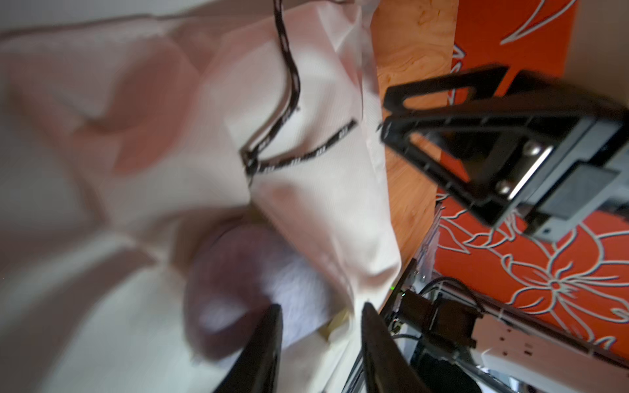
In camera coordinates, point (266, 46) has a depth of 10.2 cm.
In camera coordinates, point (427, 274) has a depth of 69.0 cm.
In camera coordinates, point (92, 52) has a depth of 7.2 cm.
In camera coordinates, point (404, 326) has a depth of 54.1 cm.
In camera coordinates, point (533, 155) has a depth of 12.1 cm.
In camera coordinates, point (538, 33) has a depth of 39.3 cm.
